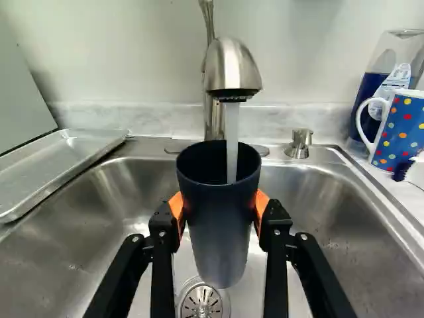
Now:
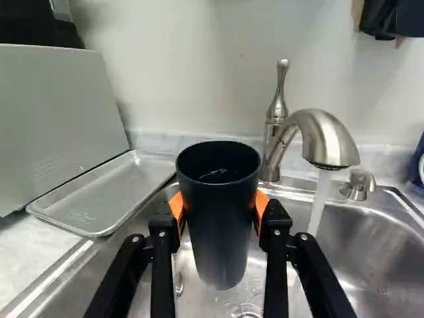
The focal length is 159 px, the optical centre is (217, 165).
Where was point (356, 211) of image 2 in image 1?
[298, 169]
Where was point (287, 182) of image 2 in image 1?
hidden
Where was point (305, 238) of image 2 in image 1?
on the gripper
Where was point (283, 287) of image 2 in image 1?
on the gripper
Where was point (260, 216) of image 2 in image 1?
on the gripper
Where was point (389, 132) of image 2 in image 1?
[331, 89]
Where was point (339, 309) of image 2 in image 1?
on the gripper
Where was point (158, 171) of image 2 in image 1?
[90, 150]
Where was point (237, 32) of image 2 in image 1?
out of view
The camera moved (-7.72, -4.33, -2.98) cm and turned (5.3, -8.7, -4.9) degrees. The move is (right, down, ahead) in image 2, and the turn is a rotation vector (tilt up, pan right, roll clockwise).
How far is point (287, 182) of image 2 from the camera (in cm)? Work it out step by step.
Same point in image 1: hidden, so can't triangulate
Depth by eye: about 40.6 cm
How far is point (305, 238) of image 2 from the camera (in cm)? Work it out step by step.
Same point in image 1: it moves with the camera, so can't triangulate
Depth by eye: about 11.8 cm
